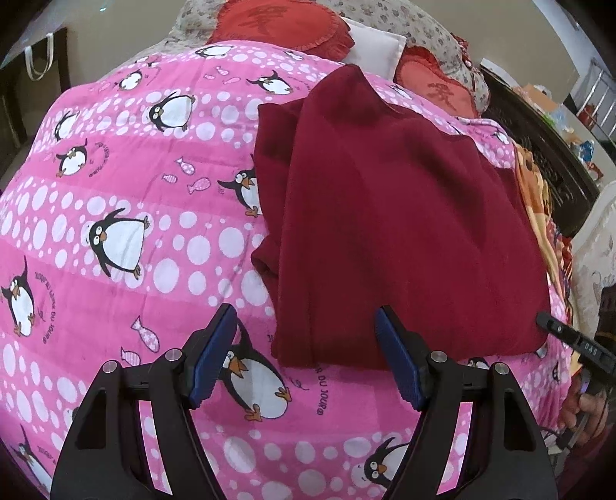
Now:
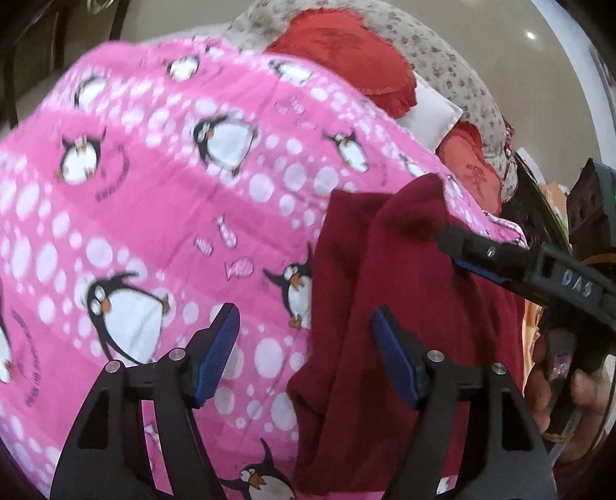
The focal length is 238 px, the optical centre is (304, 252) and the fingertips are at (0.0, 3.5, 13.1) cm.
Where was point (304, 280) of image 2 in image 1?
[253, 180]
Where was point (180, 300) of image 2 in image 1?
[156, 216]
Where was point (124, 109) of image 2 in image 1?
[96, 122]
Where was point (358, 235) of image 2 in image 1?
[283, 131]
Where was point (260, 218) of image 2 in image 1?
[209, 149]
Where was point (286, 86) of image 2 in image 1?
[211, 61]
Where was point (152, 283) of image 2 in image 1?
[135, 212]
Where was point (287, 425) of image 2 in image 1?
[259, 300]
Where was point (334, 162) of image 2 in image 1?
[259, 95]
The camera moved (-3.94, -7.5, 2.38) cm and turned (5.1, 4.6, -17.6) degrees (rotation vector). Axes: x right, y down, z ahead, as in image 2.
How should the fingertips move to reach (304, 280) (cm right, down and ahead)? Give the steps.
Same point in image 1: (253, 180)
Lens distortion: small
Without the rotation = (253, 180) rotated by (-5.1, -4.6, 17.6) degrees = (255, 187)
Disparity in y = 187 - 280 = -93 px
Pixels from centre = 187 - 252 = -65 px
Depth = (focal length · move down - pixels from centre · move ahead) / disparity = (238 · (-7.5) - (-65) · 2.38) / (-93) = (-1785 - (-154.7)) / (-93) = -1630.3 / (-93) = 17.5 cm
Right of the camera = (x - centre x) · depth / focal length = (304 - 304) · 17.5 / 238 = 0.0 cm
Down from the camera = (y - centre y) · depth / focal length = (280 - 252) · 17.5 / 238 = 2.1 cm
Offset = (right, down, depth) - fingertips = (0.0, 2.1, 17.5) - (0.0, 3.5, 13.1) = (0.0, -1.4, 4.4) cm
Between the fingers? no
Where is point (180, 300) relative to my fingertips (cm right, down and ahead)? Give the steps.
Same point in image 1: (156, 216)
Lens distortion: too large to triangulate
Estimated depth ≈ 12.0 cm
Right of the camera ≈ -7.1 cm
Down from the camera ≈ 2.8 cm
Offset = (right, down, depth) - fingertips = (-7.1, 2.8, 12.0) - (0.0, 3.5, 13.1) = (-7.1, -0.7, -1.1) cm
Between the fingers? no
